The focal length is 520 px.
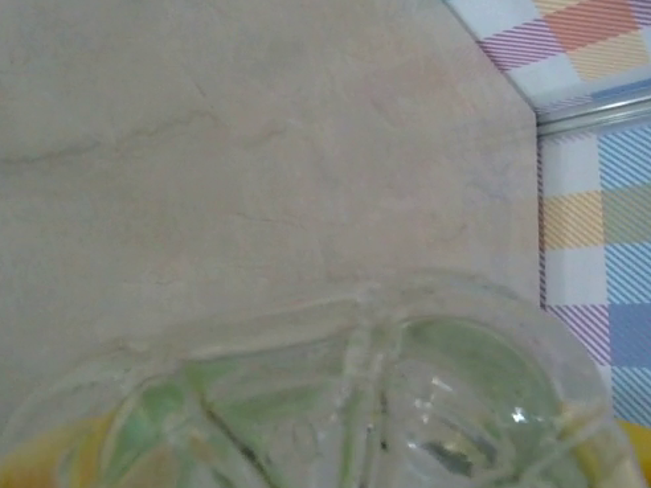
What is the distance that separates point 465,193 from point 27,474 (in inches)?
21.25

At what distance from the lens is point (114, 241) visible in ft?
0.847

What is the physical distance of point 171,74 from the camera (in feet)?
0.956

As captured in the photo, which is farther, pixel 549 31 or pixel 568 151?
pixel 568 151

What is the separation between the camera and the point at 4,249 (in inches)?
8.71

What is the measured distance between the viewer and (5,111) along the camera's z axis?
226mm

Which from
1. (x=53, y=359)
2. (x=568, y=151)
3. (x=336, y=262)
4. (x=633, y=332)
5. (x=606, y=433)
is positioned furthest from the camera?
(x=568, y=151)

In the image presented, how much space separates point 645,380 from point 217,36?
0.691m

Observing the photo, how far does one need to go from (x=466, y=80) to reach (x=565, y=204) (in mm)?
322

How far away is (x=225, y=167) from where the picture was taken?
0.315 meters

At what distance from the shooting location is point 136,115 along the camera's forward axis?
0.897 ft

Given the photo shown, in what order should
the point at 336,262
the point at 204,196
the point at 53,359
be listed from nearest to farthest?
1. the point at 53,359
2. the point at 204,196
3. the point at 336,262

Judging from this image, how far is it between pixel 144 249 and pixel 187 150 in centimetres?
6.3

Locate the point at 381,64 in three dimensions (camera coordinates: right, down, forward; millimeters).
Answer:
(51, -162, 462)

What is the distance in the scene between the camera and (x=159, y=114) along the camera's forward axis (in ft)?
0.929

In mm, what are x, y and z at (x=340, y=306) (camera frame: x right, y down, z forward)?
(11, 45, 376)

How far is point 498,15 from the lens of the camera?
602mm

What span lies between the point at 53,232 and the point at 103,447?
188 mm

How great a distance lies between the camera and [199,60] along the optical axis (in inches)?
12.08

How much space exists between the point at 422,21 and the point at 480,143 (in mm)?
165

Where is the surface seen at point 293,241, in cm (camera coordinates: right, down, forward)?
(-2.2, -0.2, 35.4)

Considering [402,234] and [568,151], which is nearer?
[402,234]

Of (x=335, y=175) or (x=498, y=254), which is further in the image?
(x=498, y=254)
